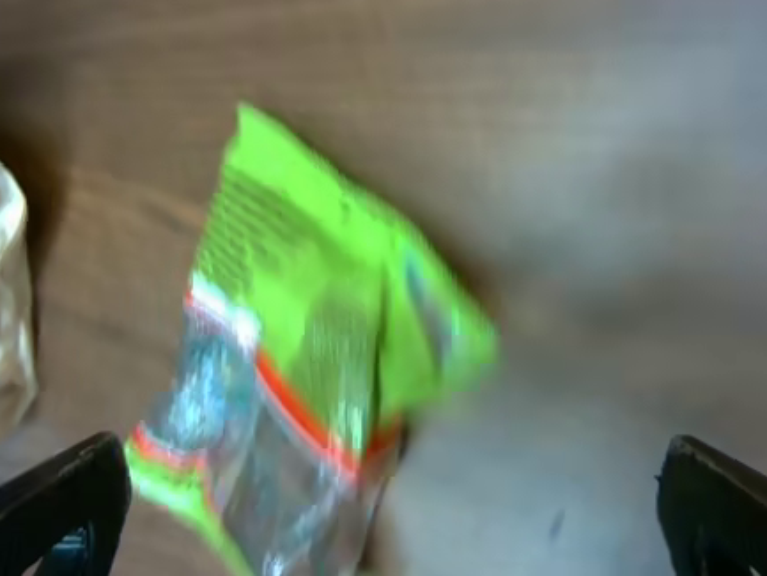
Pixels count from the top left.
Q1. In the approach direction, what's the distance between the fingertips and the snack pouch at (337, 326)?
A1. Something like 10.0 cm.

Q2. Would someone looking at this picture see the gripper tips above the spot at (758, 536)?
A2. Yes.

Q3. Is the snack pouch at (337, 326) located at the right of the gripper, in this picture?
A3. no

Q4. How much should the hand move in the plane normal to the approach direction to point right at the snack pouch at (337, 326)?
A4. It's 1.9 cm left and 3.5 cm down in the gripper's frame.

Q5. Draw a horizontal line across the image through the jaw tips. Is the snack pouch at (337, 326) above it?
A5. Yes.

